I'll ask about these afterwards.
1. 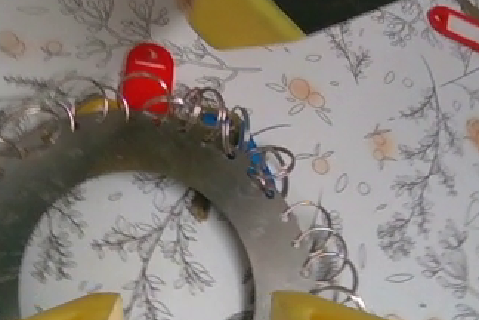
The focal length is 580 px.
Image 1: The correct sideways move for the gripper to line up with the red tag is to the right.
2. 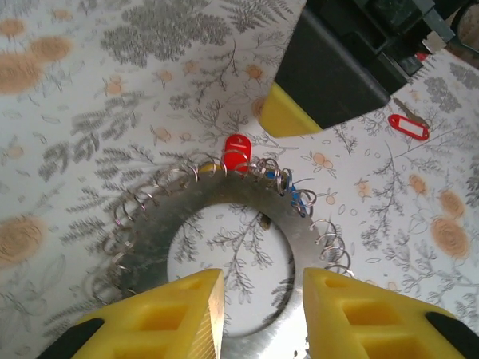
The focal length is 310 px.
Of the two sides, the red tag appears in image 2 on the right.
